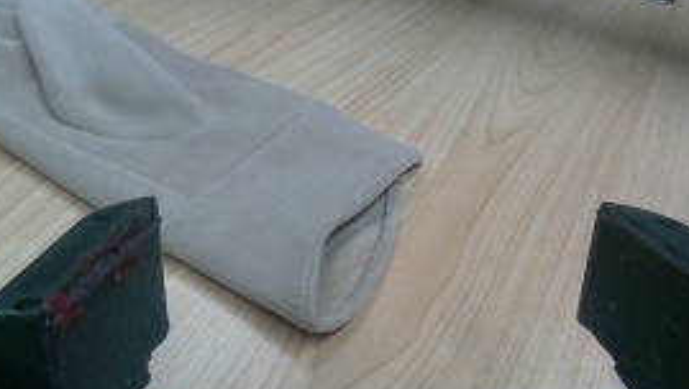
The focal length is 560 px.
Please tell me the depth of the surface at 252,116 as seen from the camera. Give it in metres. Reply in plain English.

The camera is separated from the surface at 252,116 by 0.210 metres.

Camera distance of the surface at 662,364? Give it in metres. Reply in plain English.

The range from the camera to the surface at 662,364 is 0.081 metres.

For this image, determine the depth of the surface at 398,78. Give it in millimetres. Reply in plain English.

The z-distance from the camera to the surface at 398,78 is 249 millimetres.

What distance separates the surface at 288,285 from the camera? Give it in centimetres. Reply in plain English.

In this image, the depth of the surface at 288,285 is roughly 14.7 centimetres.

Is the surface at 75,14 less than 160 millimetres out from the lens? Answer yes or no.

No.

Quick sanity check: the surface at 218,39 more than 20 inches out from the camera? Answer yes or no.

No.

